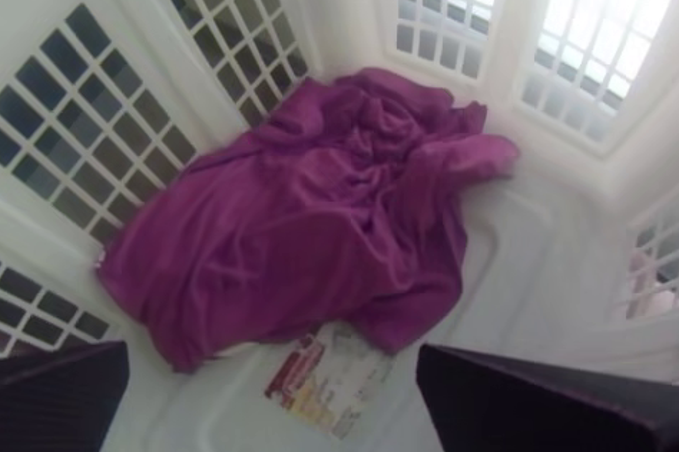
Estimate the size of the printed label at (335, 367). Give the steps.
Real size ~ 6.6 cm
Endpoints: (301, 420), (356, 336)
Size in the image = sqrt((356 - 301)**2 + (420 - 336)**2) = 100 px
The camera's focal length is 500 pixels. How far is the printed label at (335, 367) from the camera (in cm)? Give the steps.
Depth = focal length * real size / size in the image = 500 * 6.6 / 100 = 33.0 cm
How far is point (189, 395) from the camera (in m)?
0.319
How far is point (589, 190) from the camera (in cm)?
31.0
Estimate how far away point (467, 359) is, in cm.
8.6
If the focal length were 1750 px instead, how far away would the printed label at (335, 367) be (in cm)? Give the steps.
Depth = focal length * real size / size in the image = 1750 * 6.6 / 100 = 115.5 cm
